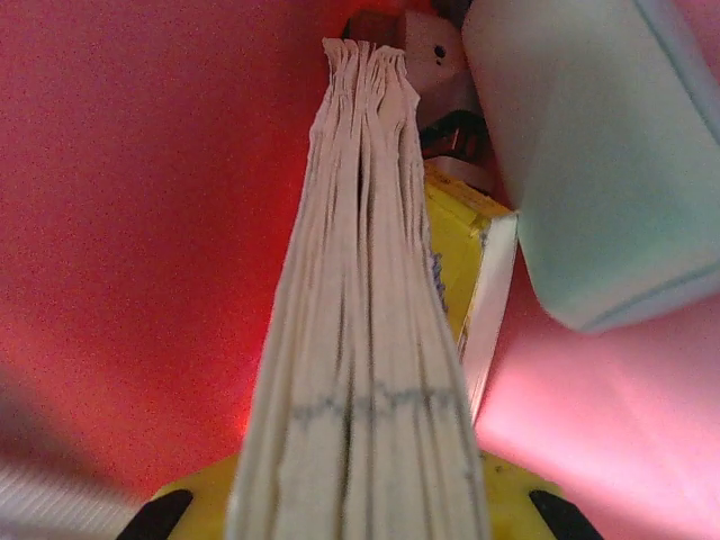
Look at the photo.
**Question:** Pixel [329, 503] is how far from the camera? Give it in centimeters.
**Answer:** 6.8 centimeters

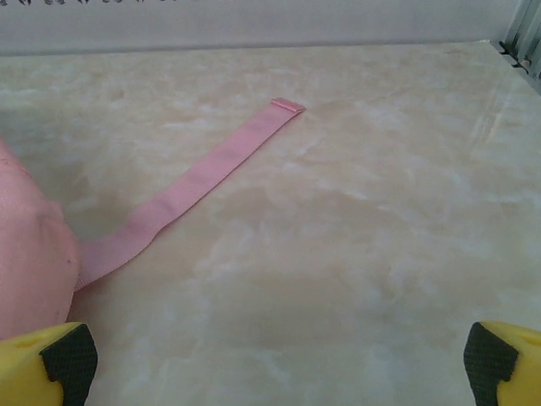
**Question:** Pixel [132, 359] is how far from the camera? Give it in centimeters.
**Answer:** 17.8 centimeters

